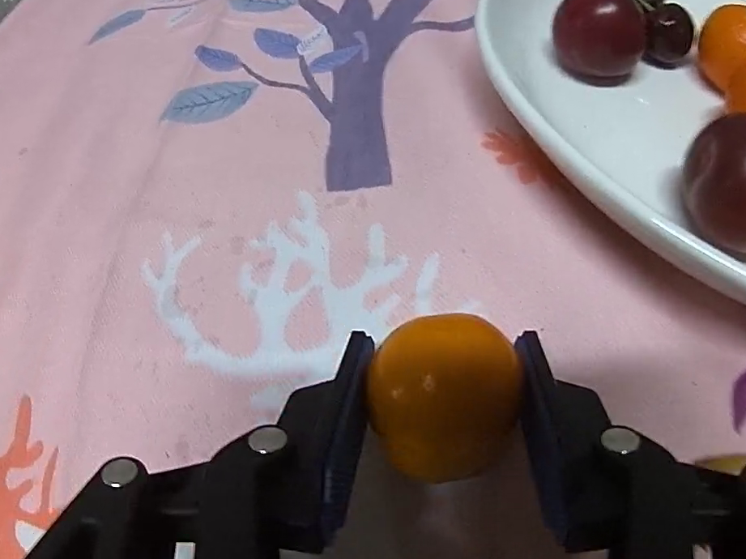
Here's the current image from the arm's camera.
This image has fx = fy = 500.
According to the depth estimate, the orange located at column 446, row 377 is 10 cm from the camera.
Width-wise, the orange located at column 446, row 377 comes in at 3 cm.
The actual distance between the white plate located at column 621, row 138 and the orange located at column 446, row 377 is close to 12 cm.
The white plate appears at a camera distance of 17 cm.
